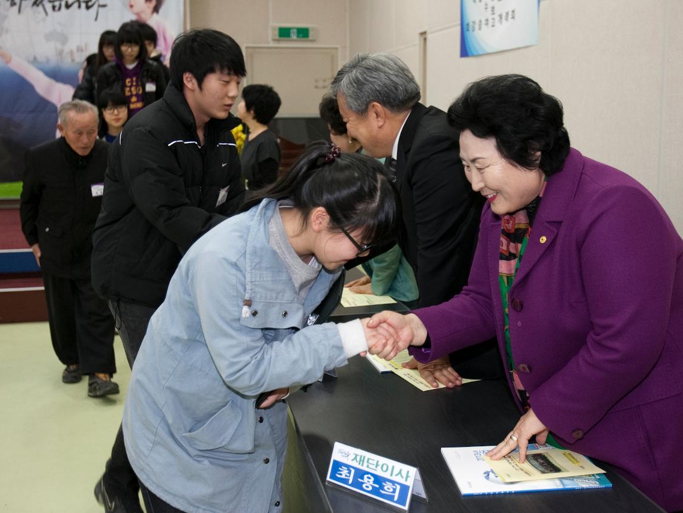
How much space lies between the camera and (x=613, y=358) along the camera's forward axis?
4.29 ft

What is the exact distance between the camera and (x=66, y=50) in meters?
6.94

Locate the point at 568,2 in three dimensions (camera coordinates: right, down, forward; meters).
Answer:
(1.07, -1.20, 3.25)

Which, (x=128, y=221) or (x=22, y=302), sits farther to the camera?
(x=22, y=302)

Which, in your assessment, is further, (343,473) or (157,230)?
(157,230)

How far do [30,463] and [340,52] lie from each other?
20.6 ft

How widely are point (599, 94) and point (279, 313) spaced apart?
2.19 m

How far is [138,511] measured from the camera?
2.20 metres

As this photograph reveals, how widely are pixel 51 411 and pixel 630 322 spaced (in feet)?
11.0

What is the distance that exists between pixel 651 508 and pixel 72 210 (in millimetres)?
3510

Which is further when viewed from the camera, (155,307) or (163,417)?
(155,307)

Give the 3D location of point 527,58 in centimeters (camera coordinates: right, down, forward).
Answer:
(100, -107, 371)

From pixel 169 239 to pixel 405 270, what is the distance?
90 centimetres

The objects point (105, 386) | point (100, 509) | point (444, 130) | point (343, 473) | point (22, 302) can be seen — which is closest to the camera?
point (343, 473)

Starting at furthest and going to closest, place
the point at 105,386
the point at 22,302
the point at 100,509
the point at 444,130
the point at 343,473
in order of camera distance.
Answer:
the point at 22,302, the point at 105,386, the point at 100,509, the point at 444,130, the point at 343,473

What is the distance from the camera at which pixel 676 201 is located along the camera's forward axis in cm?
253

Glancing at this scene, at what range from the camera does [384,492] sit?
4.22 ft

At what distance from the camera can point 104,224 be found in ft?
7.72

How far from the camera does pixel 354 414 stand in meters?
1.66

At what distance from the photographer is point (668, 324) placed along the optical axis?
4.55 feet

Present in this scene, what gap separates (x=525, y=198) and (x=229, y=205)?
1333 millimetres

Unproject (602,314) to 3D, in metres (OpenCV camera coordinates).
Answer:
(0.50, 0.11, 1.33)

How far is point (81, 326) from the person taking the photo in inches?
156
